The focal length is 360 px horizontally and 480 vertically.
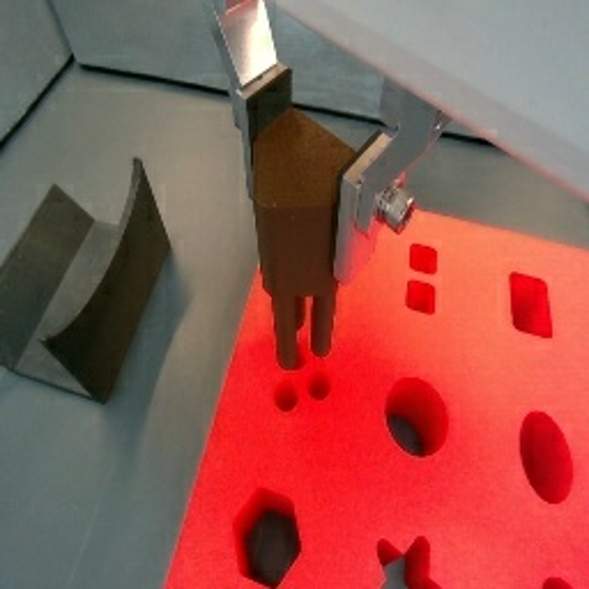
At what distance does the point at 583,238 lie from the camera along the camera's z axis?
314 millimetres

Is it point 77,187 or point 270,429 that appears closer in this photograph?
point 270,429

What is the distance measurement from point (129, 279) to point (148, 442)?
0.092m

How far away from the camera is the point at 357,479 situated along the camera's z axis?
189 millimetres

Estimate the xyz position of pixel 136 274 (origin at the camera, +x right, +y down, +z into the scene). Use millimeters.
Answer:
(-118, -11, 279)

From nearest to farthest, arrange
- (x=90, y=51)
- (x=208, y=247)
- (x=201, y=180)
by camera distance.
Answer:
(x=208, y=247)
(x=201, y=180)
(x=90, y=51)

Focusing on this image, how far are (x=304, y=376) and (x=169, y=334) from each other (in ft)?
0.417

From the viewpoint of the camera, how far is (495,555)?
17.2 centimetres

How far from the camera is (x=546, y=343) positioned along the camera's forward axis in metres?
0.219

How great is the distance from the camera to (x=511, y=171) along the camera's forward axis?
351mm

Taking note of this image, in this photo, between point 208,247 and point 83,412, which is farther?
point 208,247

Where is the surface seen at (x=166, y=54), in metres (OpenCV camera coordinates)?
(-0.141, -0.210, 0.415)

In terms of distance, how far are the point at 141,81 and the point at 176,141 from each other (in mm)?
106

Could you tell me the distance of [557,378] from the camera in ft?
0.687

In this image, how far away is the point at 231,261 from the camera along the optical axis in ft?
1.035

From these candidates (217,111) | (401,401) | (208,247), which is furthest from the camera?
(217,111)

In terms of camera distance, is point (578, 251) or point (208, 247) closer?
point (578, 251)

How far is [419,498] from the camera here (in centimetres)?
18.4

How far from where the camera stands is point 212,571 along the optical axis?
17.3 centimetres

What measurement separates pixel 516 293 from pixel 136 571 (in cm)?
28.6

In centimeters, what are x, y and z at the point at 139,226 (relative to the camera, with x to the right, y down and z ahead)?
(-11.3, -3.9, 27.2)

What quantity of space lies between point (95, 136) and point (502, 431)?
1.415ft
